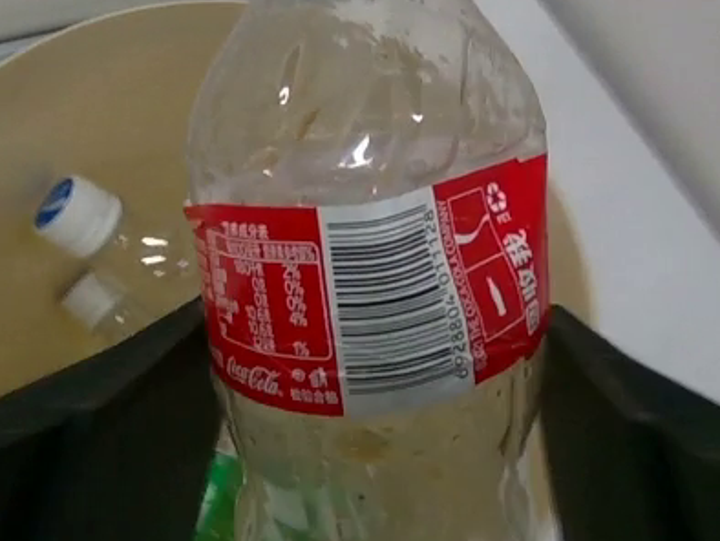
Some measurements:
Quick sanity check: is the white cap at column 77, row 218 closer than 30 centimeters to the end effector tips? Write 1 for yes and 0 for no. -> 1
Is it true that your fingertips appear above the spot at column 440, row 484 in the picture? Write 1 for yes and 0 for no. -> 1
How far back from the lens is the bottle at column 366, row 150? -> ~11.1 centimeters
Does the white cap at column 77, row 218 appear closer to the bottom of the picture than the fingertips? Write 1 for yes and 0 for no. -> 0
